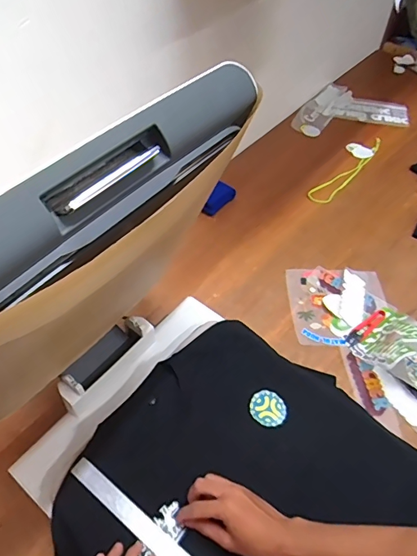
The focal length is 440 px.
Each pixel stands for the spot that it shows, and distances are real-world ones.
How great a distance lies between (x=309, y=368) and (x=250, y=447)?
9.44 inches

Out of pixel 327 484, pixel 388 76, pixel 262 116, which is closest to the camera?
pixel 327 484

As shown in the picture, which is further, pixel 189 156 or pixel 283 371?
pixel 283 371

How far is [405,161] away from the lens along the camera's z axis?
4.295 ft

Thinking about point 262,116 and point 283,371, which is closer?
point 283,371

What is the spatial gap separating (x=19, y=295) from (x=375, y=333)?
77.2 centimetres

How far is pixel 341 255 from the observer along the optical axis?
41.44 inches

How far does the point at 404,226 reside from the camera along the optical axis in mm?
1115

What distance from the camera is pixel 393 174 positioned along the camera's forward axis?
123.7 centimetres

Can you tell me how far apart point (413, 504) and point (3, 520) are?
1.976 ft

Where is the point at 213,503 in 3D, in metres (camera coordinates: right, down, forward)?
(0.006, 0.283, 0.561)

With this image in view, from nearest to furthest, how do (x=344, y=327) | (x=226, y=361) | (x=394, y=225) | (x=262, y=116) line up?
1. (x=226, y=361)
2. (x=344, y=327)
3. (x=394, y=225)
4. (x=262, y=116)

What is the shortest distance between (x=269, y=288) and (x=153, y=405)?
42.2 centimetres

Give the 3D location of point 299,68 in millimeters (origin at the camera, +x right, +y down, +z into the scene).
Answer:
(281, -652, 1355)

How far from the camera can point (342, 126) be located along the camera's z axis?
53.01 inches

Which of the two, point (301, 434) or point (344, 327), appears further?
point (344, 327)

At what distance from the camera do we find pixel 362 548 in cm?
48.7

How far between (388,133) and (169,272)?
0.870m

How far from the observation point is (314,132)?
133.2 cm

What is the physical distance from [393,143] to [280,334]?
2.644ft

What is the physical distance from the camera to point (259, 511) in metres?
0.556

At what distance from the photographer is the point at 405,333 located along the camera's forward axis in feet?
2.733

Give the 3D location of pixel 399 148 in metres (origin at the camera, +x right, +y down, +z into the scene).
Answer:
(0.581, -0.393, 1.345)
